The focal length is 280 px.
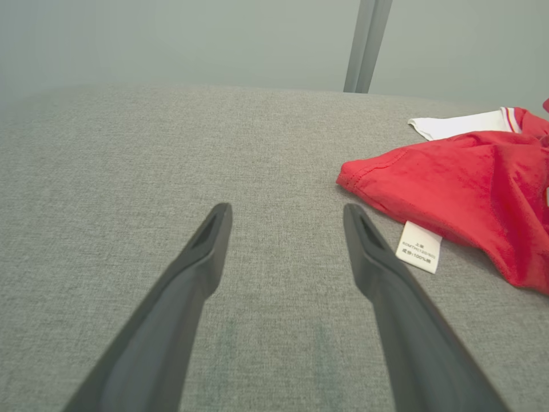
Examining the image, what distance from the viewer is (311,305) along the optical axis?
0.518 feet

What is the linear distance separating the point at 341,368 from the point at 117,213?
173 mm

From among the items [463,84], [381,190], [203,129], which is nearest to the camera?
[381,190]

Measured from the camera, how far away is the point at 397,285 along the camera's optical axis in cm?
7.1

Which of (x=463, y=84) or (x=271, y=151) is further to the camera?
(x=463, y=84)

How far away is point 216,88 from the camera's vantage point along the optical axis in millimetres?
378

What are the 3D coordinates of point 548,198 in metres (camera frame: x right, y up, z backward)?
(0.190, 0.005, -0.183)

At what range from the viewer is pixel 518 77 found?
66.0cm

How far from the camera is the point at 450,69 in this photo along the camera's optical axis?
66.0 centimetres

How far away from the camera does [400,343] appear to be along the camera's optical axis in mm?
65

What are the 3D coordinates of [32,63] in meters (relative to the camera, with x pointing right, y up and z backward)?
(-0.595, 0.349, -0.652)

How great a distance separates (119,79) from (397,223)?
747mm

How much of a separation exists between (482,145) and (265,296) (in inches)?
8.84

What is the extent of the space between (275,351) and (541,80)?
37.09 inches

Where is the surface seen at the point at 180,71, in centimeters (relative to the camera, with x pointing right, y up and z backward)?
(-22.6, 32.8, -66.3)

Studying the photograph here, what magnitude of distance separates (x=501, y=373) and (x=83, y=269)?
238mm

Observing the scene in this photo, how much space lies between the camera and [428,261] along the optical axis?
0.178 meters

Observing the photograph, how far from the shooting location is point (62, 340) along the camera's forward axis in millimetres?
141

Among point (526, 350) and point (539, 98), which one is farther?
point (539, 98)

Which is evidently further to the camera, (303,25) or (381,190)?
(303,25)

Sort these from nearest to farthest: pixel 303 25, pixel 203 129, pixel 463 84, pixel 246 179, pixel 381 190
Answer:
pixel 381 190 → pixel 246 179 → pixel 203 129 → pixel 303 25 → pixel 463 84

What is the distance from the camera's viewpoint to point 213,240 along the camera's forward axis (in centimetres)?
8.4

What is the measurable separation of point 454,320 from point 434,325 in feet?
0.397
